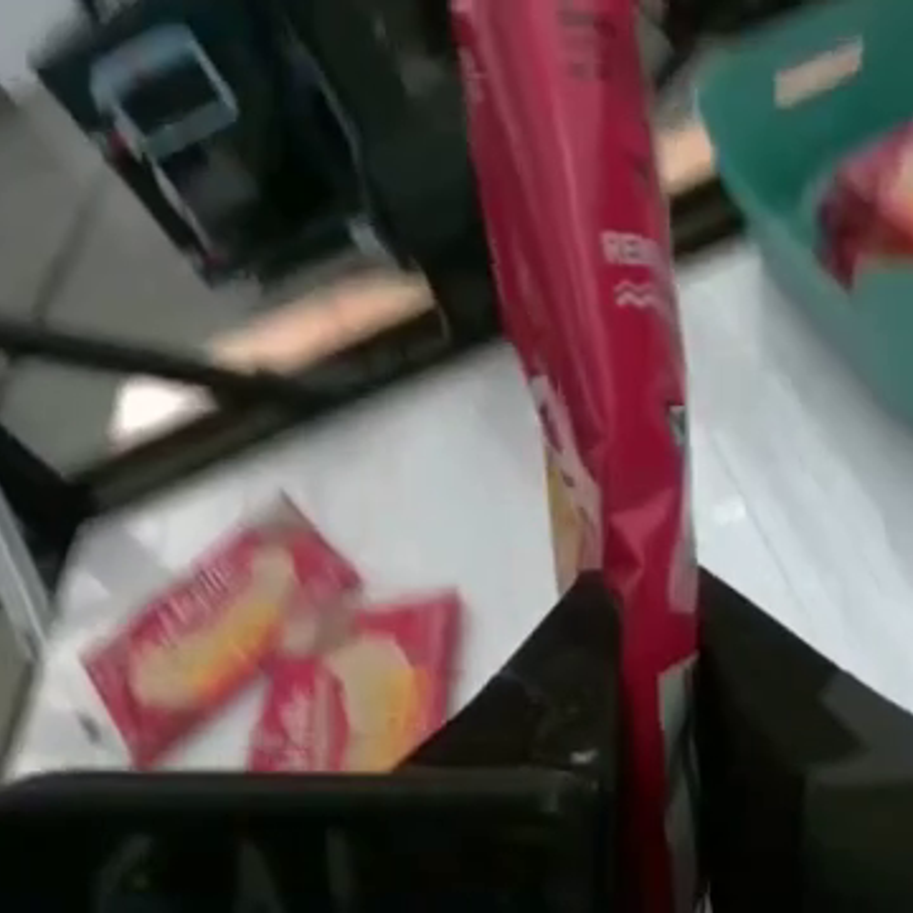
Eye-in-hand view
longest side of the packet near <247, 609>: 15.5 cm.
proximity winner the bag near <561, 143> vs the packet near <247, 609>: The bag.
